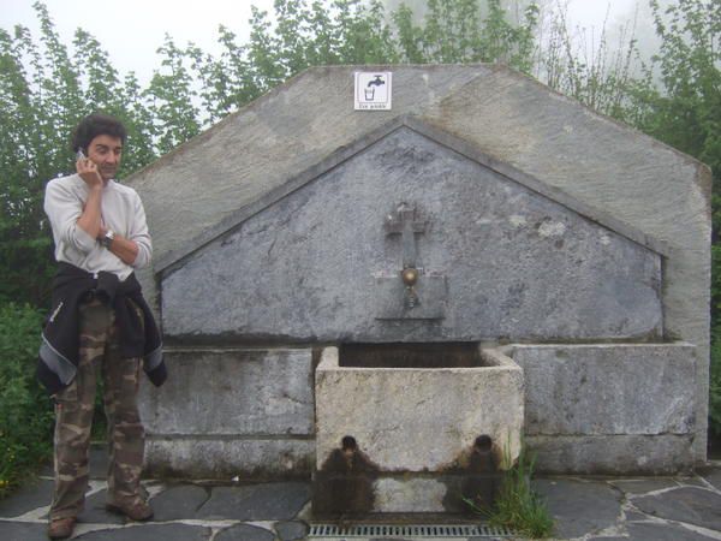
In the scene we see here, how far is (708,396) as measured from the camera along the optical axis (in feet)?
12.7

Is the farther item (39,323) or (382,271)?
(39,323)

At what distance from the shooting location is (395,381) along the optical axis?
2.96m

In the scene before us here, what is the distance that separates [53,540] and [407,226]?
2.29 m

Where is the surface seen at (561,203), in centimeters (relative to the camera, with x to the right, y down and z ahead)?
(112, -37, 360)

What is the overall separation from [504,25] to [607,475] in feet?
17.5

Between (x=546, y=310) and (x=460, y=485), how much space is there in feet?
3.91

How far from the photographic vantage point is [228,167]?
4.17m

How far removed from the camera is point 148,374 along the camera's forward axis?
323 cm

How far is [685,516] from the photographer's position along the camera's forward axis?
3.06 m

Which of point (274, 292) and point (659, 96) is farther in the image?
point (659, 96)

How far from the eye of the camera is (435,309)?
3658 mm

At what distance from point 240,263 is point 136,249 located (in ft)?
2.58

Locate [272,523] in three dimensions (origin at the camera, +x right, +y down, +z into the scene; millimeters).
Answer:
(-413, 1182, 3021)

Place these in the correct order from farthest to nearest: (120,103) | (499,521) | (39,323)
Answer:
(120,103) > (39,323) > (499,521)

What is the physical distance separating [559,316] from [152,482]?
95.9 inches

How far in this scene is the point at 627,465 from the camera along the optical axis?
3.57 m

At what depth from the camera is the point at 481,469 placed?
296 cm

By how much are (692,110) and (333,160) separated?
3.82 m

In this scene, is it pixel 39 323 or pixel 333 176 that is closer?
pixel 333 176

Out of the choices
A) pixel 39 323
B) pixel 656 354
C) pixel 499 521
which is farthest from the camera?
pixel 39 323

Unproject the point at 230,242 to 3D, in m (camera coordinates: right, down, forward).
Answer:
(-0.74, -0.16, 3.65)

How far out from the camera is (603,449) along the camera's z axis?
11.7ft
